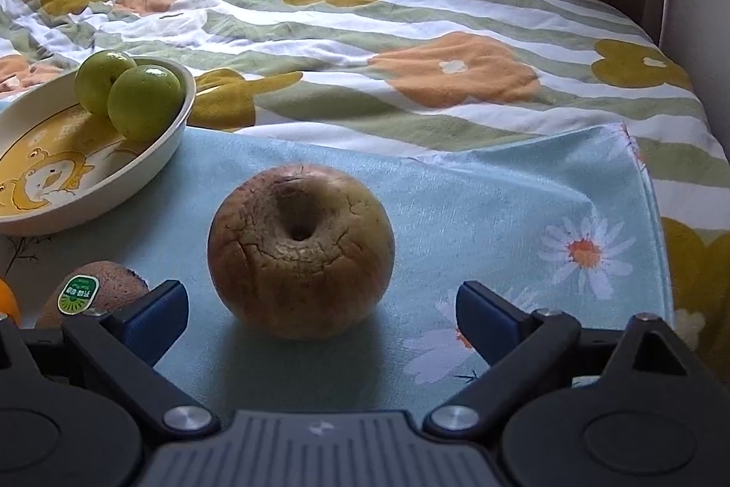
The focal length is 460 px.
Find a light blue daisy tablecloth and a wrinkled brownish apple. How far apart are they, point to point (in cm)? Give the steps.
Light blue daisy tablecloth: pixel (529, 194), depth ≈ 24.1 cm
Wrinkled brownish apple: pixel (302, 249), depth ≈ 15.8 cm
Gap across the image ≈ 12.6 cm
Depth gap = 24.1 − 15.8 = 8.3 cm
Distance = √(gap across the image² + depth gap²) = √(12.6² + 8.3²) = 15.1 cm
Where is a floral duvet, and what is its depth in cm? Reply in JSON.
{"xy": [437, 35], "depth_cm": 81.8}
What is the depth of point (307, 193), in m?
0.169
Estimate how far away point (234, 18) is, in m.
0.973
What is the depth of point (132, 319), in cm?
9.6
